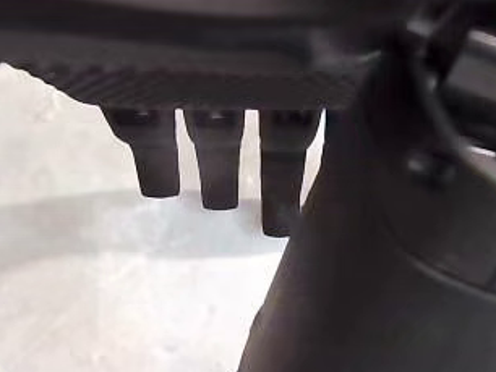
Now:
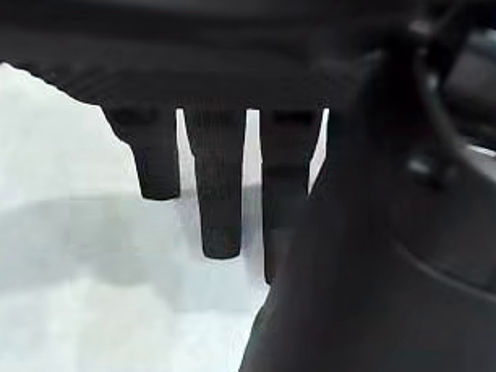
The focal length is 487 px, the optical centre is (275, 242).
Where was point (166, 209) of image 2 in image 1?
moved
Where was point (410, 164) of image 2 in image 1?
on the gripper
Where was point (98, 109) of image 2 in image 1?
on the gripper
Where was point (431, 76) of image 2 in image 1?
on the gripper
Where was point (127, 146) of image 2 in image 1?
on the gripper
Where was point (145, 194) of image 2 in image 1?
on the gripper
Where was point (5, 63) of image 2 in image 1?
on the gripper
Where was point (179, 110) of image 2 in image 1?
on the gripper
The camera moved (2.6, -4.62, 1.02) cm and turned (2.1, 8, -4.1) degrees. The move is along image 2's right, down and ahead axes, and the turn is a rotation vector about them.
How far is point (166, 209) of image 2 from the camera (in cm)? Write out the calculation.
Match in image 1: it moved, so can't triangulate
Estimated depth ≈ 5.8 cm
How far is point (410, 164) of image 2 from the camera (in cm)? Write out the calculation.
Match in image 1: it moves with the camera, so can't triangulate
Estimated depth ≈ 15.4 cm
